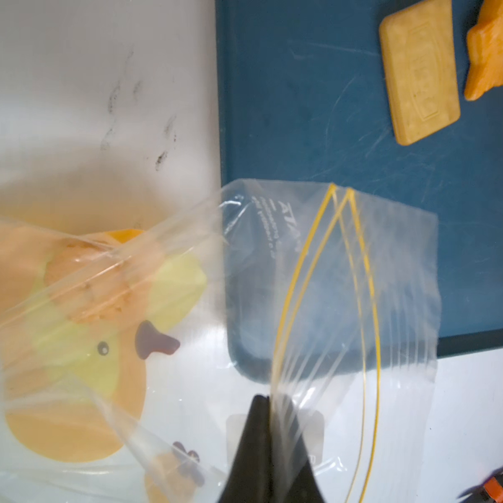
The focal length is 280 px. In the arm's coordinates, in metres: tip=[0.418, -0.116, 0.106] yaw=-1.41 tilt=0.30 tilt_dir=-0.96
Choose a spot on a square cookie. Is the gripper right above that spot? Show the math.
Square cookie: pixel (419, 73)
Spot straight below the gripper: (235, 290)
Offset right in the picture ~ 0.094 m
Offset up in the picture ~ 0.110 m
Picture right, in the arm's axes = (cos(yaw), sin(yaw)) = (cos(-1.41), sin(-1.41)) = (0.160, -0.987)
Picture up, in the arm's axes = (-sin(yaw), cos(yaw)) = (0.987, 0.160)
Move = offset right * picture right + offset up * picture up = 0.094 * (0.160, -0.987) + 0.110 * (0.987, 0.160) = (0.124, -0.075) m
New position = tip + move = (0.418, -0.116) + (0.124, -0.075) = (0.542, -0.191) m
Length of the move = sqrt(0.124**2 + (-0.075)**2) = 0.145 m
Lined up (within 0.02 m)? 0.145 >= 0.02, so no
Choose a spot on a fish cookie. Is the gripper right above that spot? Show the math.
Fish cookie: pixel (498, 47)
Spot straight below the gripper: (235, 290)
Offset right in the picture ~ 0.135 m
Offset up in the picture ~ 0.122 m
Picture right, in the arm's axes = (cos(yaw), sin(yaw)) = (cos(-1.41), sin(-1.41)) = (0.160, -0.987)
Picture up, in the arm's axes = (-sin(yaw), cos(yaw)) = (0.987, 0.160)
Move = offset right * picture right + offset up * picture up = 0.135 * (0.160, -0.987) + 0.122 * (0.987, 0.160) = (0.142, -0.114) m
New position = tip + move = (0.418, -0.116) + (0.142, -0.114) = (0.560, -0.230) m
Length of the move = sqrt(0.142**2 + (-0.114)**2) = 0.182 m
Lined up (within 0.02 m)? 0.182 >= 0.02, so no
